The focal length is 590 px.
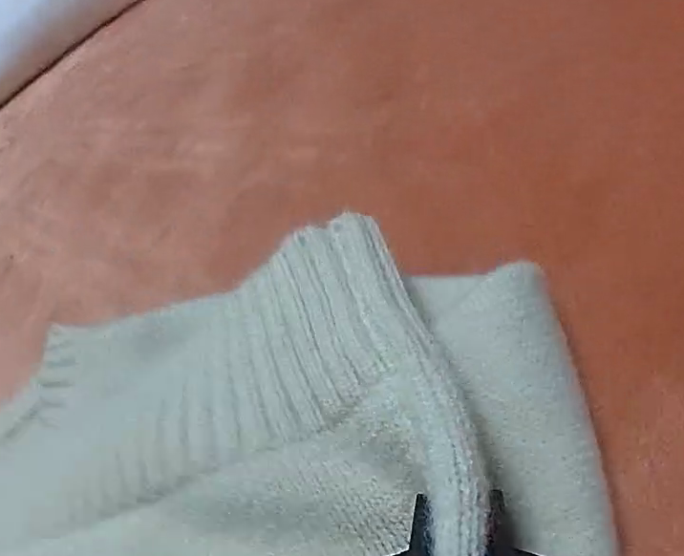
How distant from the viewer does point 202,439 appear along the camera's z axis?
0.16 m

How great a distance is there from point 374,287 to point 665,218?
3.48 inches

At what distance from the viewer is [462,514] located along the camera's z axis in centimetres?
10.3

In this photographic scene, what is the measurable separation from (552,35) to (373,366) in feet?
0.60

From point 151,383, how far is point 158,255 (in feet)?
0.30

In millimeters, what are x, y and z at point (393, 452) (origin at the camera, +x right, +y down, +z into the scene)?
(11, 39, 128)

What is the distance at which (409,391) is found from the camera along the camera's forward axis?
0.449 ft

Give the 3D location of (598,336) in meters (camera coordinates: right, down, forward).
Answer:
(0.066, 0.014, 0.142)

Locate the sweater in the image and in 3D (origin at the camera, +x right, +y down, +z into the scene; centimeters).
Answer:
[124,540], at (-6.9, 7.5, 15.8)

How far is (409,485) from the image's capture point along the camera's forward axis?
12.0 cm

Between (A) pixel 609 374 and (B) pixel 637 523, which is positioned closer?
(B) pixel 637 523

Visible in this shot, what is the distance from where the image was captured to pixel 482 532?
0.10 metres

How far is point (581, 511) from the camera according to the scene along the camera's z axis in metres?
0.11

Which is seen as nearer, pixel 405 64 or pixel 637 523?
pixel 637 523

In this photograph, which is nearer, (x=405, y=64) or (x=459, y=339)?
(x=459, y=339)

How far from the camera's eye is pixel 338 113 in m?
0.27

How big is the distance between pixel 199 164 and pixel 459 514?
248mm

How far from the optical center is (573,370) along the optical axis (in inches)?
5.46
